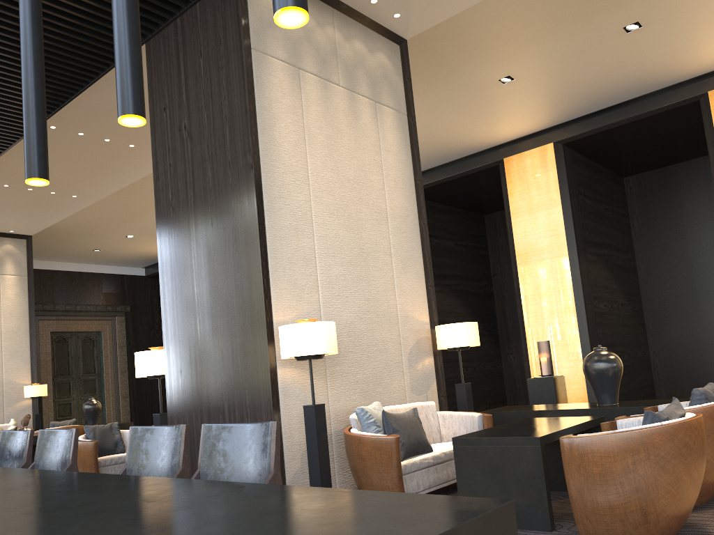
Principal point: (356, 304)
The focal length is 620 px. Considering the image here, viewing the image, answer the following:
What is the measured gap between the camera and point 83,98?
6.65 meters

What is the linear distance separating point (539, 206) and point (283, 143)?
5.98m

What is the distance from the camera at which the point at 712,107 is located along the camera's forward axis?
26.3 feet

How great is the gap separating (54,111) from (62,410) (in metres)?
10.5

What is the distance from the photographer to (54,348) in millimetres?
14921

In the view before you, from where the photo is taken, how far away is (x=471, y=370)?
12099mm

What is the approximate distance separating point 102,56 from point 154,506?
5.13 m

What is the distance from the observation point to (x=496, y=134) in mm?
9458

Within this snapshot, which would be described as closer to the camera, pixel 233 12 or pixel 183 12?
pixel 233 12

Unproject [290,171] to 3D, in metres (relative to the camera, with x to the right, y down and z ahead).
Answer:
(-0.50, -0.99, 4.60)

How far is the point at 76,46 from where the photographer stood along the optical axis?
17.3 feet

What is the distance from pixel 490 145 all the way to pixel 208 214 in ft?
21.2

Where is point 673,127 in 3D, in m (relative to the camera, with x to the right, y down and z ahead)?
(4.67, -2.61, 9.09)

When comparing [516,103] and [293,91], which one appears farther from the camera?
[516,103]

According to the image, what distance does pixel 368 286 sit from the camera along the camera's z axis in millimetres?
5102

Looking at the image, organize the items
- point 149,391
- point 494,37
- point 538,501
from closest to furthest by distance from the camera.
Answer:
1. point 538,501
2. point 494,37
3. point 149,391

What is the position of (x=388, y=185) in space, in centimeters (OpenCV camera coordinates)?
(28, -106, 553)

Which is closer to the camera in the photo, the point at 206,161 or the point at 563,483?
the point at 563,483

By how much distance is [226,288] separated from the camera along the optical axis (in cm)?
446

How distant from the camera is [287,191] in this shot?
4544 millimetres

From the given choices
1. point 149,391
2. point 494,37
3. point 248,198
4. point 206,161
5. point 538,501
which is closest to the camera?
point 538,501

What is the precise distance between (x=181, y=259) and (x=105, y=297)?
12236 millimetres

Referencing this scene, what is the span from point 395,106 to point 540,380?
4.79m
